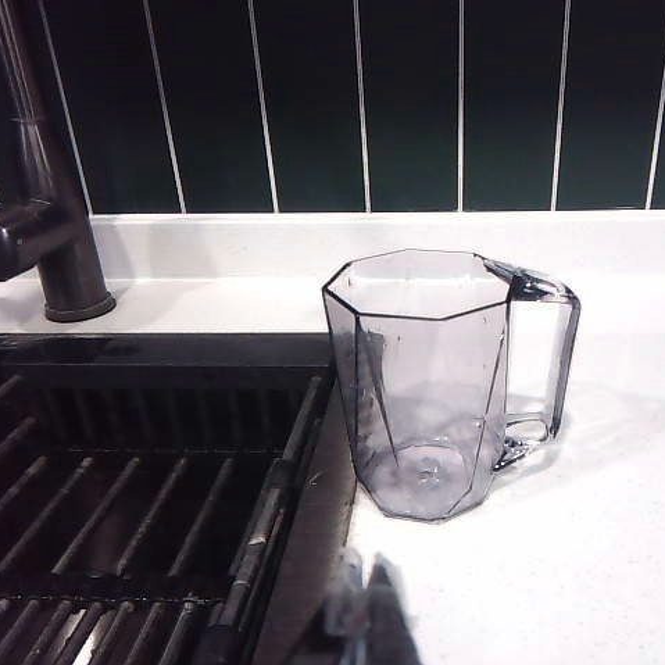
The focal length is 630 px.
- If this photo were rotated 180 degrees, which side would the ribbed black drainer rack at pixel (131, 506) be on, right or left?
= right
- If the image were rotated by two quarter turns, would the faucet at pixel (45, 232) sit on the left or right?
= right
